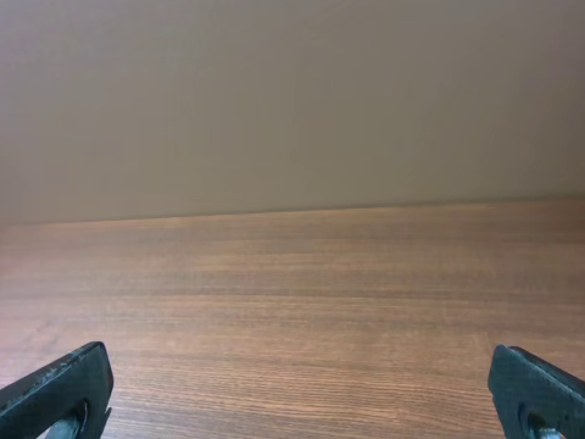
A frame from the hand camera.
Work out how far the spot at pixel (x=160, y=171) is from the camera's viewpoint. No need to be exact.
Along the camera's viewing axis, the spot at pixel (x=160, y=171) is 0.67 m out.
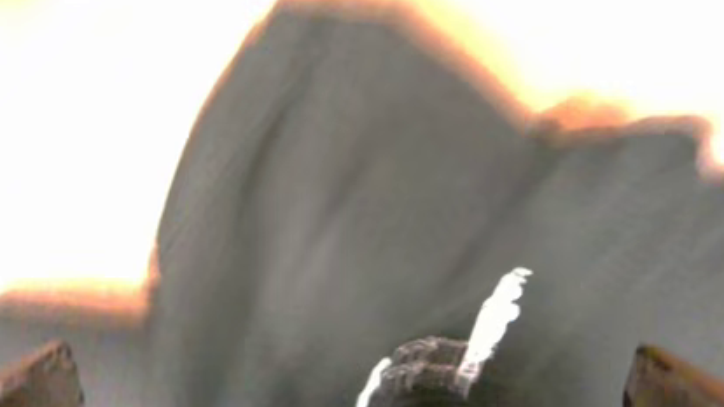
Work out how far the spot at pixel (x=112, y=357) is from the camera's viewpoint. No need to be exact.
Along the camera's viewing axis, the spot at pixel (x=112, y=357) is 0.20 m out.
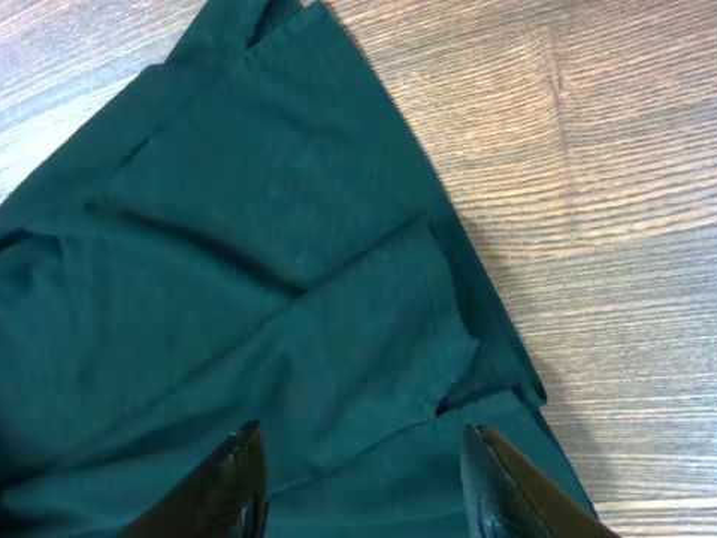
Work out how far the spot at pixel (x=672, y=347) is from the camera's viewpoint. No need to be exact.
Along the camera's viewing axis, the spot at pixel (x=672, y=347) is 0.21 m out.
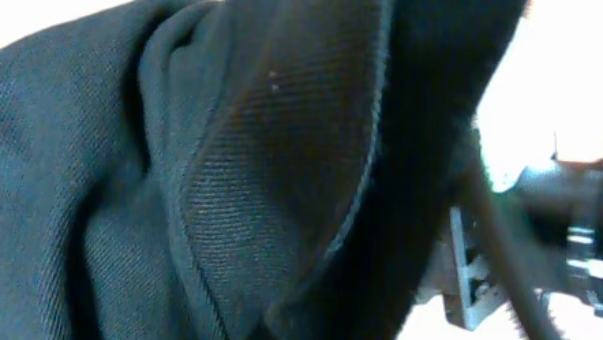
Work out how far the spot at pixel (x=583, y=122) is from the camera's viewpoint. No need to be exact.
Along the camera's viewing axis, the spot at pixel (x=583, y=122) is 0.38 m out.
